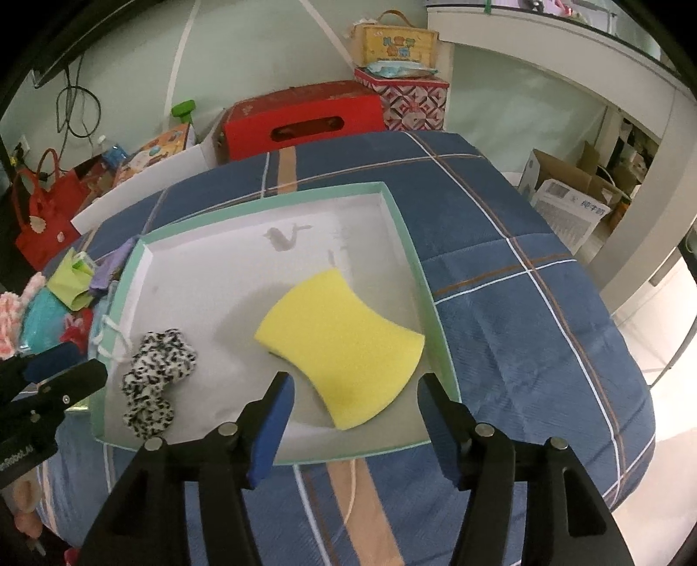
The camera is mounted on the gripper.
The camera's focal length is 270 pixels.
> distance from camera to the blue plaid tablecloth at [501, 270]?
214 millimeters.
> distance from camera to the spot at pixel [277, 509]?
134 millimeters.
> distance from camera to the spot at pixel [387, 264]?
226 millimeters.
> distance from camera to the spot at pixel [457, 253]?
227 millimeters.
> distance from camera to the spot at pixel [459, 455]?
66 millimeters.
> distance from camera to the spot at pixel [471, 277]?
212 millimeters.
